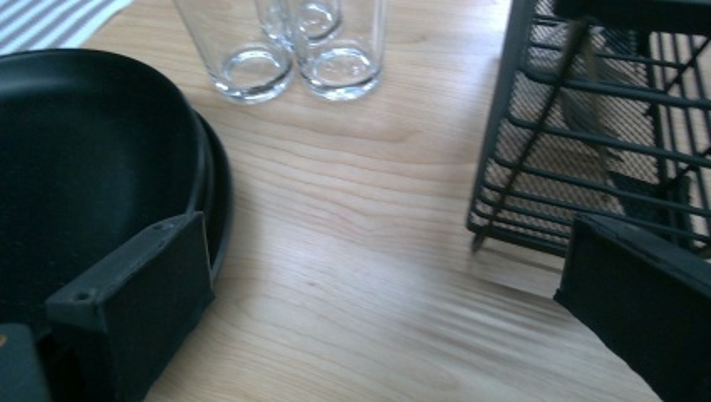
How far off is the black plates @ (86, 159) from whoever took this picture? Answer in a sentence.
The black plates @ (86, 159) have a depth from the camera of 204 millimeters.
Pick the farther one: the spot at (202, 76) or the spot at (31, 280). Answer in a sentence.
Of the two, the spot at (202, 76) and the spot at (31, 280), the farther is the spot at (202, 76).
In the actual world, the spot at (492, 309) is how far from the black plates @ (86, 159)? Answer in a sentence.
The direct distance between the spot at (492, 309) and the black plates @ (86, 159) works out to 229 millimeters.
Could you work out the distance between the spot at (202, 76) and the spot at (539, 84)? Answer in a sentence.
The Euclidean distance from the spot at (202, 76) to the spot at (539, 84) measures 236 millimeters.
Checking: how far is the spot at (492, 309) from my camera right now? Answer in a sentence.
From the look of it, the spot at (492, 309) is 166 millimeters from the camera.
The spot at (539, 84) or the spot at (545, 188): which one is nearer the camera? Answer in a sentence.
Depth-wise, of the spot at (539, 84) and the spot at (545, 188), the nearer is the spot at (545, 188).
Estimate depth: the spot at (388, 19). Tell me briefly.
The spot at (388, 19) is at a depth of 293 millimeters.
How far does the camera sit from the spot at (386, 285)? Tell me briefly.
The spot at (386, 285) sits 174 millimeters from the camera.
